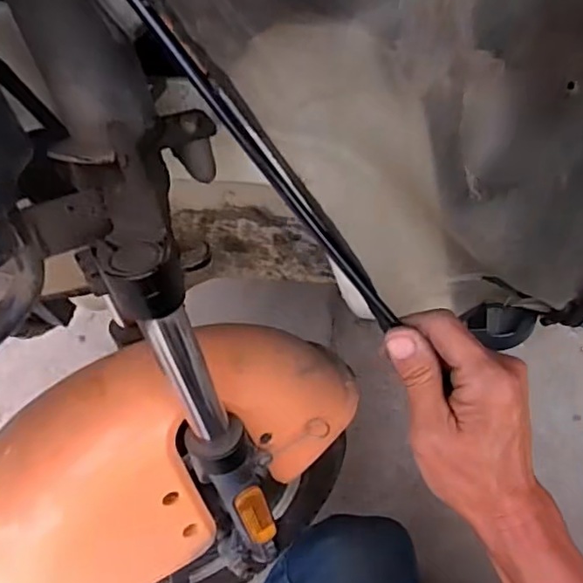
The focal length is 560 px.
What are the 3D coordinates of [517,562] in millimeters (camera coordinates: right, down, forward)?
(129, 155, 283)

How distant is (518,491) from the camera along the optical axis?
0.294 m

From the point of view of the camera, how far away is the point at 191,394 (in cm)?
39.3

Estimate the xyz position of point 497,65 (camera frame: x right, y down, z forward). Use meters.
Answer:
(0.120, -0.126, 0.325)

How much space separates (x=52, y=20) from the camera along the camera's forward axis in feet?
1.020

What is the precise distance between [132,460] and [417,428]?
24.9 centimetres

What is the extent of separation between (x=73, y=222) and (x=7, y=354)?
0.714m

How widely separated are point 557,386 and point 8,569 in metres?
0.714

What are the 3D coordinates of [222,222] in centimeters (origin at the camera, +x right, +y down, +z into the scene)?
(-5.8, -6.1, 60.4)

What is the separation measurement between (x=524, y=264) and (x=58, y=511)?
1.274ft

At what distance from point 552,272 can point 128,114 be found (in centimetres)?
27.2

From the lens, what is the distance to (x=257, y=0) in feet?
0.844

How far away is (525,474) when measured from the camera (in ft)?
0.987

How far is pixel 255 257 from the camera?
660 millimetres

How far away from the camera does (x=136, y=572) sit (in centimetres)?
50.1

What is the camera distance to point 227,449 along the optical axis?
0.426m

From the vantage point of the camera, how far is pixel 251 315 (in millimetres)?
925
